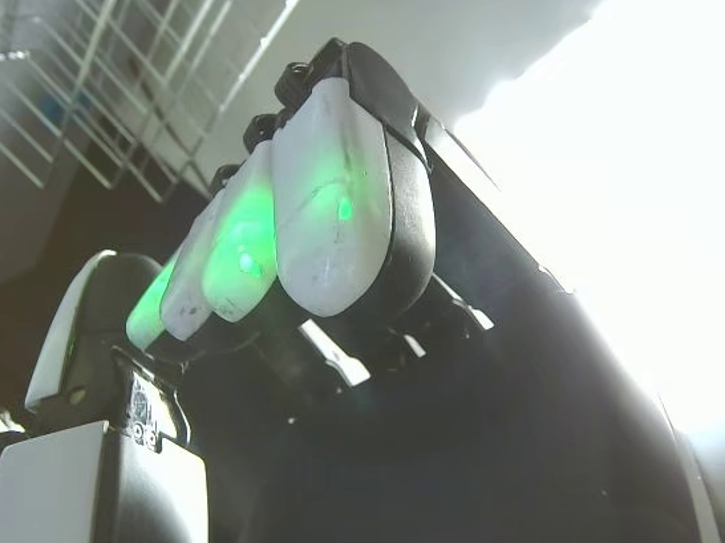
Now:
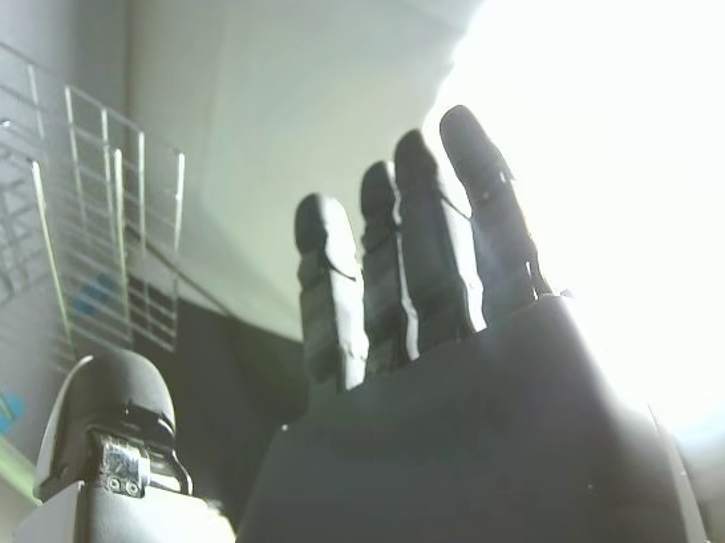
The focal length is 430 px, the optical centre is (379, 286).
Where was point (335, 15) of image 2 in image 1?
out of view
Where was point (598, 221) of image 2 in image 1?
[634, 235]
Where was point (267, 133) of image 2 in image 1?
[359, 5]
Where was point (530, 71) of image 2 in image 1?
[654, 60]
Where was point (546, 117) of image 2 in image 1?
[644, 114]
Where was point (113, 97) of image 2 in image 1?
out of view
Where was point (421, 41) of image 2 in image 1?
out of view
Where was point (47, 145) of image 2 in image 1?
out of view
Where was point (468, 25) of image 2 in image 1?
out of view
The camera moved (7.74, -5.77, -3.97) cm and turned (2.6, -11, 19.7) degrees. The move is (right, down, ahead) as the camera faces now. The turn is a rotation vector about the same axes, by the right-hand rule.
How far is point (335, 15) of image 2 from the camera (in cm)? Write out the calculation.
Match in image 1: out of view, so can't triangulate
Estimated depth ≈ 31.9 cm
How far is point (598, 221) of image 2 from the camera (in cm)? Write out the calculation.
Match in image 1: (634, 235)
Lens distortion: small
With the camera's turn undone = (634, 235) rotated by (-2.6, 11, -19.7) degrees = (721, 139)
Parallax in x = 721 - 598 = 123 px
Pixels from centre = 721 - 379 = 342 px
Depth = (focal length × move right - pixels from centre × move ahead) / parallax = (430 × 7.74 - 342 × (-3.97)) / 123 = (3328.2 - (-1357.74)) / 123 = 4685.94 / 123 = 38.1 cm
